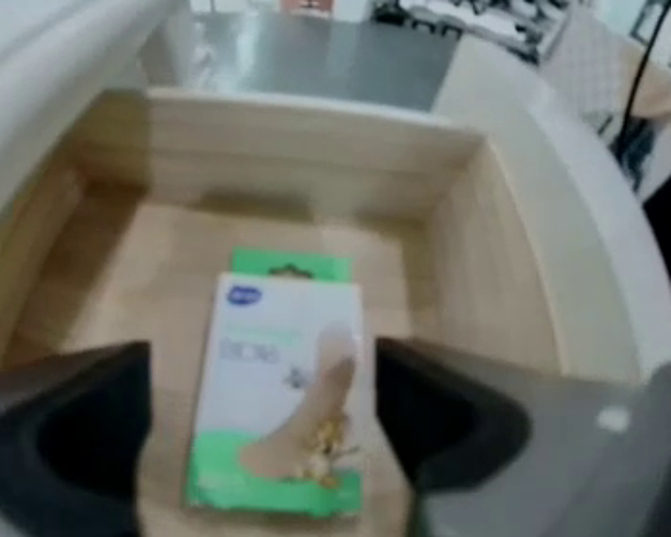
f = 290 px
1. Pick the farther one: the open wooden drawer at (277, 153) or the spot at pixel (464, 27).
the spot at pixel (464, 27)
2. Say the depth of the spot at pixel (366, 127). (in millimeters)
132 millimeters
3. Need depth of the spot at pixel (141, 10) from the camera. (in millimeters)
64 millimeters
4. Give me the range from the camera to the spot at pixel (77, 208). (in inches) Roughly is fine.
6 inches
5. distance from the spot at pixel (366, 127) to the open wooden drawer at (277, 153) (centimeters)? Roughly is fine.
5 centimeters
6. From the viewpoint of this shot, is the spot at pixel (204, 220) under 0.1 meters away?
no
